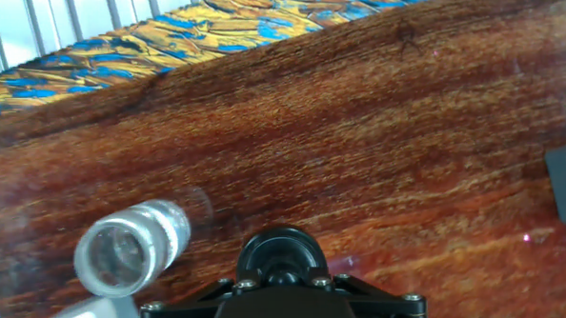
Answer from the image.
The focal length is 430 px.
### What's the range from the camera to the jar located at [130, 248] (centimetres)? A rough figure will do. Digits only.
39

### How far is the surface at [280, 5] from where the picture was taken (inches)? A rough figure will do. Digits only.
16

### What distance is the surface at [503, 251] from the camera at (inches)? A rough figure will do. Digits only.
16

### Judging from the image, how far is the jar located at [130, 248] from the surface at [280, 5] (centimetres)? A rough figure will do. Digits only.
27

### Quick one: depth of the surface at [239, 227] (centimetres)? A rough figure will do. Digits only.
42

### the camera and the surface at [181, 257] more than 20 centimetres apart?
yep

